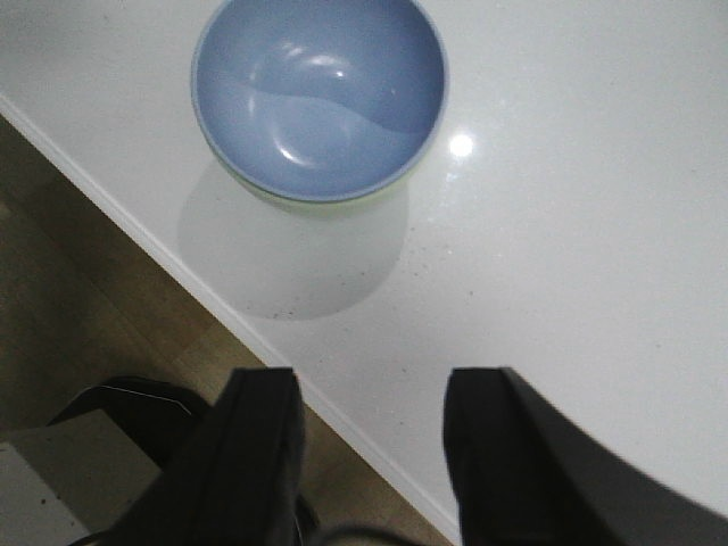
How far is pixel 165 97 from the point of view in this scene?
1.238ft

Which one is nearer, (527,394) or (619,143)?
(527,394)

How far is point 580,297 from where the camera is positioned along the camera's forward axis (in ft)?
1.104

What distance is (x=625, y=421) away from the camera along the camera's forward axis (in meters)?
0.313

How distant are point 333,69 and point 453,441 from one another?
0.962ft

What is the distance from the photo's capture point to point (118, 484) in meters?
0.769

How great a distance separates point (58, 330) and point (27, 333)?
62 mm

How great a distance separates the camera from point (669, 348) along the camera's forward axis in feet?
1.074

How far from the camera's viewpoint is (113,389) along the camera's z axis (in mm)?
1015

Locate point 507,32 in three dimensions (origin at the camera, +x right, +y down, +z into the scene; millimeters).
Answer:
(105, -162, 403)

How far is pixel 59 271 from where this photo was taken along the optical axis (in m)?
1.243

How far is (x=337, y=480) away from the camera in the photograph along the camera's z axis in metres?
1.036

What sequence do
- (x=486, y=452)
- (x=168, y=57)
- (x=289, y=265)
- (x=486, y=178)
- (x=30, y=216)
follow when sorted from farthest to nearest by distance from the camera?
(x=30, y=216) > (x=168, y=57) > (x=486, y=178) > (x=289, y=265) > (x=486, y=452)

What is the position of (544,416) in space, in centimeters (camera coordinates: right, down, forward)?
(2.9, 2.5, 8.9)

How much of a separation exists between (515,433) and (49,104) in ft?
1.271

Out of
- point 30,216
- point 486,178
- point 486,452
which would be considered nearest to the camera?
point 486,452

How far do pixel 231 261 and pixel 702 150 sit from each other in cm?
31.4

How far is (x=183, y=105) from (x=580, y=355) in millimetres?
296

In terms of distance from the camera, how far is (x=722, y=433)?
312 millimetres

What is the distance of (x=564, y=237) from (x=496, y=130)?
0.085 m

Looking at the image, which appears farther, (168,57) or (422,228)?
(168,57)

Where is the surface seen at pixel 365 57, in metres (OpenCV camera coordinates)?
(0.003, -0.124, 0.343)

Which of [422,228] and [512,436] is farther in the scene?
[422,228]
